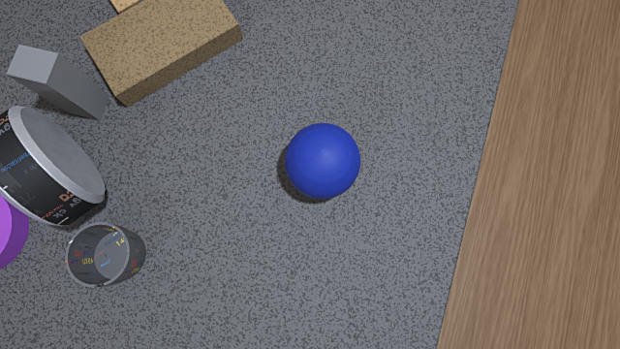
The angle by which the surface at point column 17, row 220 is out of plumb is 0 deg.
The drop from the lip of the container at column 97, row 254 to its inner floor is 3cm.
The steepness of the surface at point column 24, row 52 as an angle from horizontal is 0 deg.
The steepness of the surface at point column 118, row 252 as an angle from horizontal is 0 deg.
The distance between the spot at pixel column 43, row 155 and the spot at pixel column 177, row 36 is 14cm.
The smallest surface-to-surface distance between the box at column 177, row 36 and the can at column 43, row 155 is 5cm.
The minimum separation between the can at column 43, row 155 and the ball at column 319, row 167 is 13cm.
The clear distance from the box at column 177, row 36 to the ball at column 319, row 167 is 11cm.
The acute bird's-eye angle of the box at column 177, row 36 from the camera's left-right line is 34 deg.
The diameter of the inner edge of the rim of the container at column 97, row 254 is 4cm.
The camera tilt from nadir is 12 deg.
